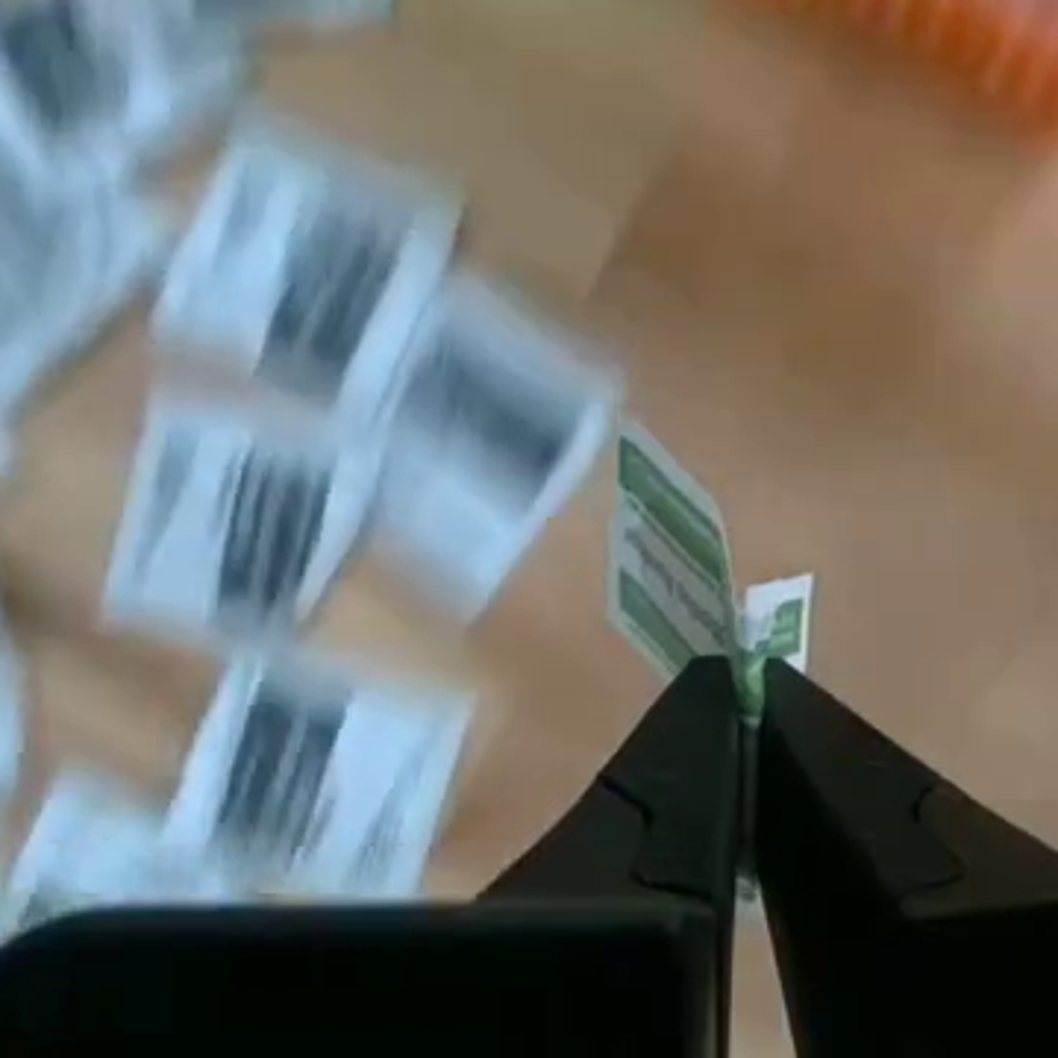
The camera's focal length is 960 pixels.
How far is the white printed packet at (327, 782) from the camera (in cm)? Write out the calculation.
Actual size ≈ 5.6 cm
Edges: (195, 749), (443, 811)
Size in the image = √((443 − 195)² + (811 − 749)²) = 256 px
Depth = focal length × actual size ÷ size in the image = 960 × 5.6 ÷ 256 = 21.0 cm
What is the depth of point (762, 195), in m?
0.213
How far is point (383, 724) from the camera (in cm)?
20.8
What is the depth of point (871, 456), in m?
0.211
